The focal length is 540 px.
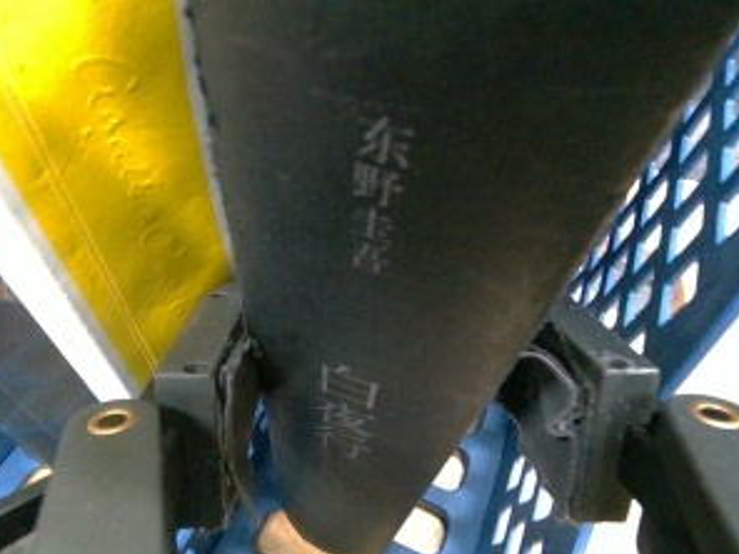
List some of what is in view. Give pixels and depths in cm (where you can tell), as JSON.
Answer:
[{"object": "black book", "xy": [433, 205]}, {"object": "yellow book", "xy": [71, 143], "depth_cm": 7.7}]

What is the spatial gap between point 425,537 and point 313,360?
147 mm

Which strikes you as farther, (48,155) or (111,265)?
(111,265)

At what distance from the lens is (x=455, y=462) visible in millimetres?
205

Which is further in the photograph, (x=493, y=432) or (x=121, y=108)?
(x=493, y=432)

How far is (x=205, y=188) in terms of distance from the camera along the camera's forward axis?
0.373 ft

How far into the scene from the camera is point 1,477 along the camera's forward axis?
0.595ft

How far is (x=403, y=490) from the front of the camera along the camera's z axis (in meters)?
0.10

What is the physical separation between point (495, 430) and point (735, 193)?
0.13 metres

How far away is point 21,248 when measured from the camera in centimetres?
7.9

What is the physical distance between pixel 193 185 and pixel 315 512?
0.256 ft

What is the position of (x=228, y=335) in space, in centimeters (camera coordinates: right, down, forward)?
(-2.1, 0.9, 7.9)

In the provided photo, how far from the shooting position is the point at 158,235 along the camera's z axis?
0.11 metres

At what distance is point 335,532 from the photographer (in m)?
0.14

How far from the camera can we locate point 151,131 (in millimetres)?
91

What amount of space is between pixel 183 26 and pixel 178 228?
0.131 feet

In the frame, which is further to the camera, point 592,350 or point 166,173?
point 166,173

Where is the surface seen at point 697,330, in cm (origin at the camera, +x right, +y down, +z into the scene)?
(5.4, 0.9, 9.3)
